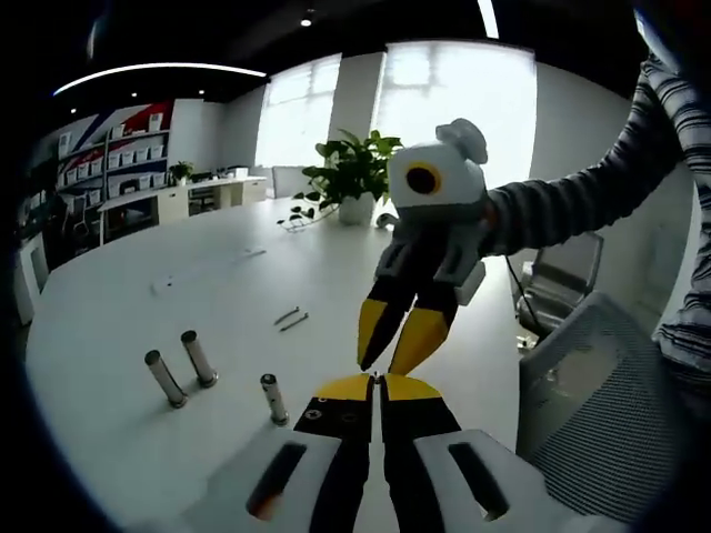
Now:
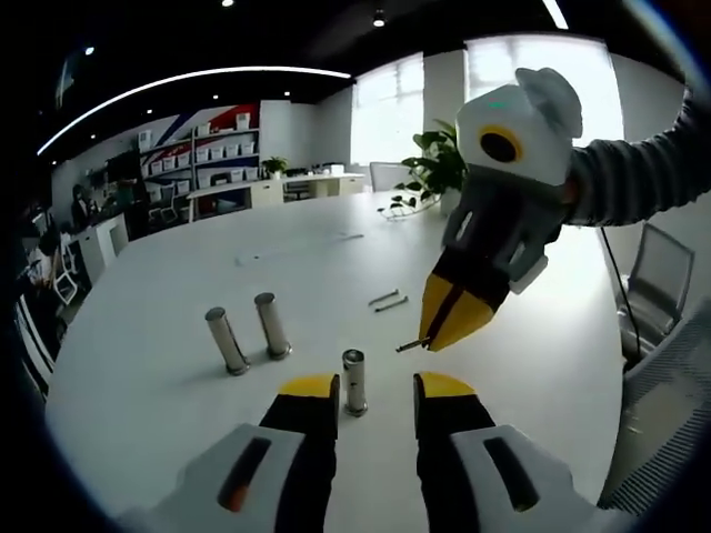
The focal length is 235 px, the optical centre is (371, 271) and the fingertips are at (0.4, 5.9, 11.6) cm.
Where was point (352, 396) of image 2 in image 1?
[274, 409]
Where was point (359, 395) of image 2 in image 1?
[280, 408]
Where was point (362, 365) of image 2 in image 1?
[276, 386]
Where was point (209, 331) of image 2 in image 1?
[150, 373]
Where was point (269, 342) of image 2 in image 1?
[198, 373]
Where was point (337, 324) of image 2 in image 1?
[251, 348]
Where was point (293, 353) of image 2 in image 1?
[219, 379]
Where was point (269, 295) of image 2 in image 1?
[192, 333]
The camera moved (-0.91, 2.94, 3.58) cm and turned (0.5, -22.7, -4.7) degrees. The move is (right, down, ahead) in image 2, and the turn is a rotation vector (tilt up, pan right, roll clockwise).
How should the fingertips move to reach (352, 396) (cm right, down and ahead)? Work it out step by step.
In image 1: (274, 409)
Lens distortion: too large to triangulate
Depth ≈ 14.8 cm
Right of the camera ≈ -1.3 cm
Down from the camera ≈ 8.8 cm
Offset = (right, down, depth) - fingertips = (-1.3, 8.8, 14.8) - (0.4, 5.9, 11.6) = (-1.7, 2.9, 3.2) cm
If I closed now, would that point be between the fingertips? no
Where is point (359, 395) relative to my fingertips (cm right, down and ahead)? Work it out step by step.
In image 1: (280, 408)
Lens distortion: too large to triangulate
Depth ≈ 14.8 cm
Right of the camera ≈ -0.8 cm
Down from the camera ≈ 8.7 cm
Offset = (right, down, depth) - fingertips = (-0.8, 8.7, 14.8) - (0.4, 5.9, 11.6) = (-1.2, 2.8, 3.2) cm
If I closed now, would that point be between the fingertips? no
